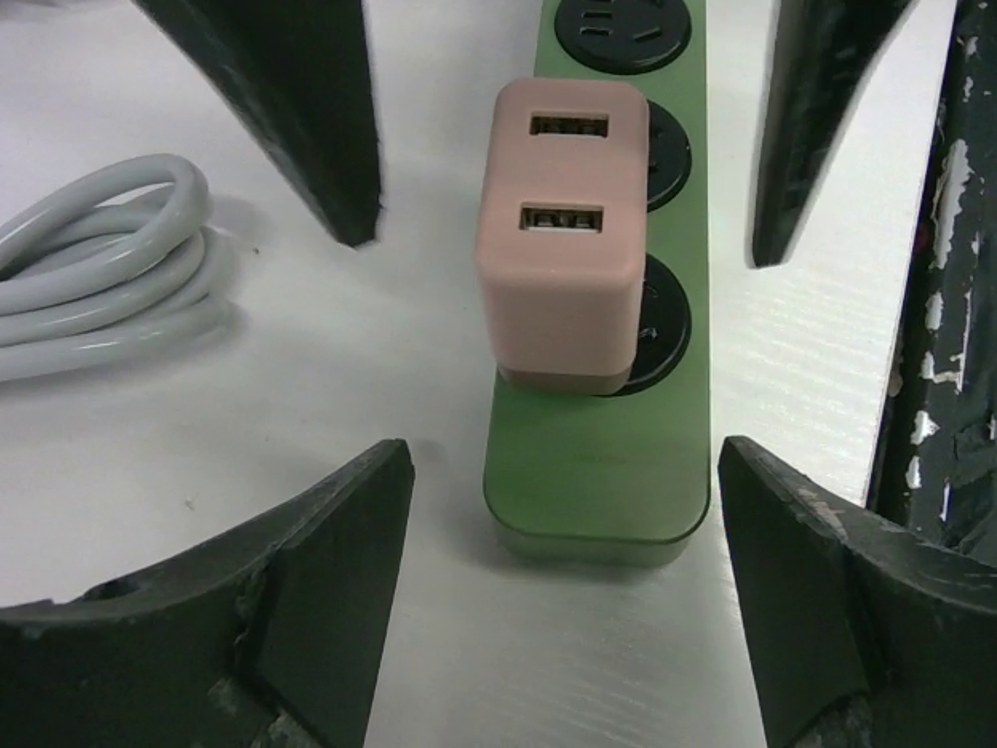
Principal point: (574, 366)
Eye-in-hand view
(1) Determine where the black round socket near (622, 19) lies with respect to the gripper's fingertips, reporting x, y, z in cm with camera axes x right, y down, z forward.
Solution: [1.5, -11.2, 3.5]
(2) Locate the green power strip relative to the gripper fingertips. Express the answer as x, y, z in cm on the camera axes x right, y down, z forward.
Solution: [0.7, 0.0, -1.1]
